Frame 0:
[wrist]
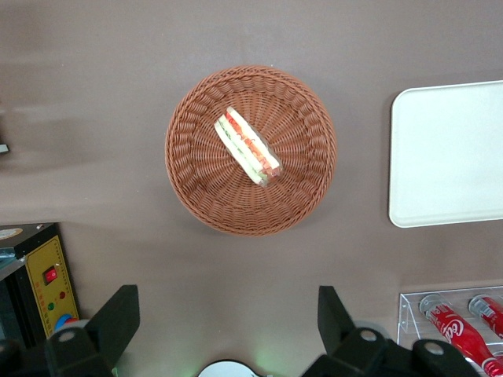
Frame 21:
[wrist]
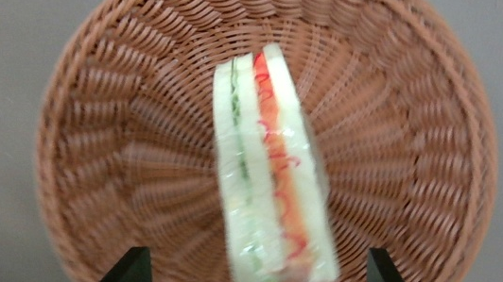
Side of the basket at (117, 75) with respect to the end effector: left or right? Left, as far as I can tell.
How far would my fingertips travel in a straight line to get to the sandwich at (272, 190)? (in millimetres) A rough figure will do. Something like 31 mm.
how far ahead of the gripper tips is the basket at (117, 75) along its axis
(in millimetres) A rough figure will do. About 99 mm along the axis.
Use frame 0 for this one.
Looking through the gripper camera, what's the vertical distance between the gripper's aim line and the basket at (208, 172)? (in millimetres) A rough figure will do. I'd say 20 mm up.
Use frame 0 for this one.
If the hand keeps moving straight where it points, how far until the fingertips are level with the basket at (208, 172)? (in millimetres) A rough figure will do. Something like 422 mm.
